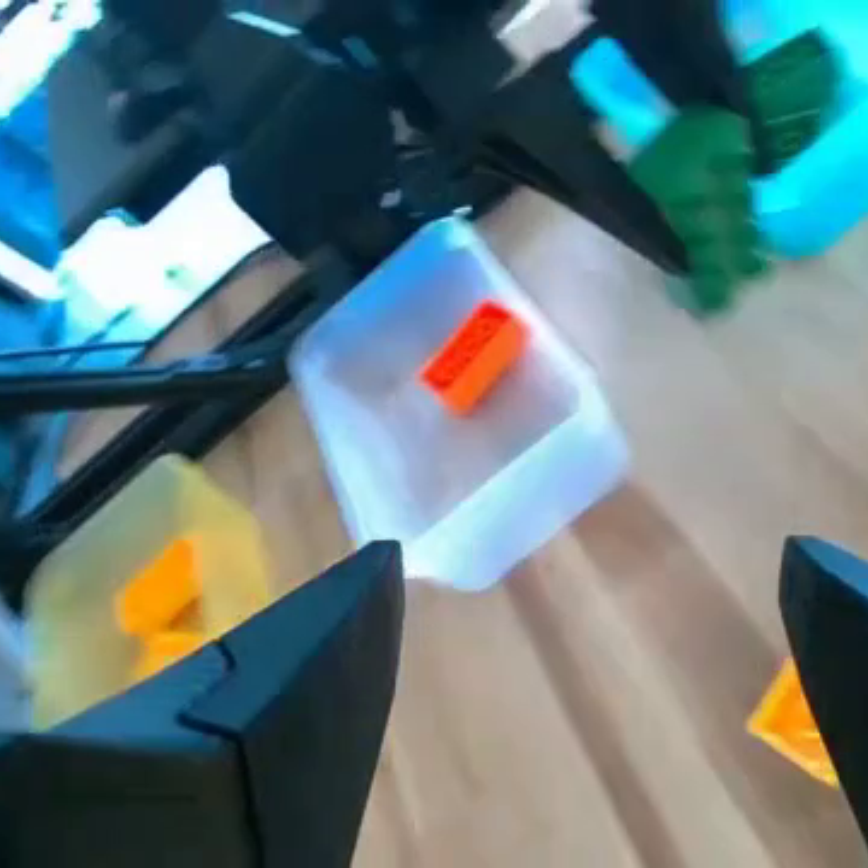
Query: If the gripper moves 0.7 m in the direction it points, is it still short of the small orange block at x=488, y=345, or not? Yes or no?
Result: no
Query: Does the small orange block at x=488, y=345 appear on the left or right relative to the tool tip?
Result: left
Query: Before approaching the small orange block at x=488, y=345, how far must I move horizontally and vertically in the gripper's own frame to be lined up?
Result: left 0.032 m, down 0.051 m
